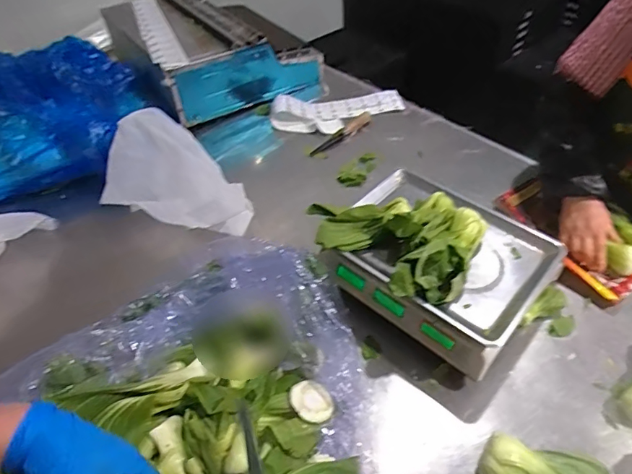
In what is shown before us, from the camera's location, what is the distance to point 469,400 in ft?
2.248

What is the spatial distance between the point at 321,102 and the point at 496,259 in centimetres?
75.3

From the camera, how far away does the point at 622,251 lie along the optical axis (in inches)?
30.87

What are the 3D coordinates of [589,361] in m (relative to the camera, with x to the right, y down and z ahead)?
(0.440, 0.200, 0.715)

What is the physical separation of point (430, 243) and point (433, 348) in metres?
0.158

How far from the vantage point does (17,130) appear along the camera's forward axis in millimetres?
1071

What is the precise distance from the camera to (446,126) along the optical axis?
113.9 cm

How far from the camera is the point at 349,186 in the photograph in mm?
1058

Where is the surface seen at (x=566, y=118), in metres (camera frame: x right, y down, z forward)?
(0.504, -0.237, 0.898)

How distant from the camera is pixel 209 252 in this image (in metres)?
0.874

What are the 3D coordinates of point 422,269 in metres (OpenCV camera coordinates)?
(0.159, 0.048, 0.680)

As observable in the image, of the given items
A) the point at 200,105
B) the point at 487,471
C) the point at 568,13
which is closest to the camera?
the point at 487,471

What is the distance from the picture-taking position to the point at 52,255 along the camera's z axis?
0.975m

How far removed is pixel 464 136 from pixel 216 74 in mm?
628

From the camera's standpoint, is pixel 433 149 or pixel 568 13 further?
pixel 568 13

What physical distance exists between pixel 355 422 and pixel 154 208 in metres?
0.590

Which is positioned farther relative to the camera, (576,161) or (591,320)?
(576,161)

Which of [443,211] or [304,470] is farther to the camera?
[443,211]

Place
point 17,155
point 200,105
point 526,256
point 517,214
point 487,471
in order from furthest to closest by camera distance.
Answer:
point 200,105, point 17,155, point 517,214, point 526,256, point 487,471

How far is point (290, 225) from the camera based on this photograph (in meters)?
1.007

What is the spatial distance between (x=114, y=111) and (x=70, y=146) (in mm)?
123

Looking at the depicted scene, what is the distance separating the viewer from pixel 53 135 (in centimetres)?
109.4

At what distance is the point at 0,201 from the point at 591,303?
3.964 ft
